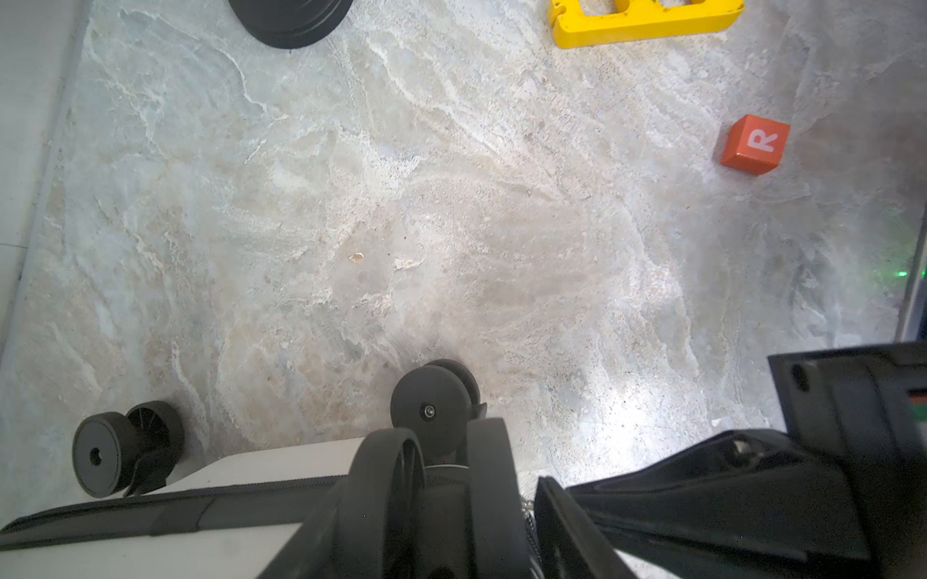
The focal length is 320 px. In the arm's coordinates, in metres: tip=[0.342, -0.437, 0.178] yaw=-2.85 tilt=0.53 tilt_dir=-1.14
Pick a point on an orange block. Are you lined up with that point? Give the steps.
Orange block: pixel (758, 137)
Where the gripper would land: (453, 482)
Offset right in the image ≈ 0.207 m
Offset up in the image ≈ 0.164 m
Image right, in the arm's axes = (cos(yaw), sin(yaw)) = (cos(-2.85), sin(-2.85)) = (-0.958, -0.287)
Image up, in the arm's axes = (-sin(yaw), cos(yaw)) = (0.287, -0.958)
Move = offset right × image right + offset up × image up = 0.207 × (-0.958, -0.287) + 0.164 × (0.287, -0.958) = (-0.151, -0.217) m
Target = tip + move = (0.342, -0.437) + (-0.151, -0.217) = (0.191, -0.654) m
Length of the move = √((-0.151)² + (-0.217)²) = 0.264 m
Lined up (within 0.02 m)? 0.264 ≥ 0.02, so no
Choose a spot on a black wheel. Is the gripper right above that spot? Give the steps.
Black wheel: pixel (104, 449)
Where the gripper would land: (453, 482)
Offset right in the image ≈ -0.275 m
Offset up in the image ≈ -0.044 m, ignoring height (the point only appears above the landing spot because of the viewpoint)
Image right, in the arm's axes = (cos(yaw), sin(yaw)) = (cos(-2.85), sin(-2.85)) = (-0.958, -0.287)
Image up, in the arm's axes = (-sin(yaw), cos(yaw)) = (0.287, -0.958)
Move = offset right × image right + offset up × image up = -0.275 × (-0.958, -0.287) + (-0.044) × (0.287, -0.958) = (0.251, 0.121) m
Target = tip + move = (0.342, -0.437) + (0.251, 0.121) = (0.593, -0.316) m
Length of the move = √(0.251² + 0.121²) = 0.279 m
Lined up (within 0.02 m)? 0.279 ≥ 0.02, so no
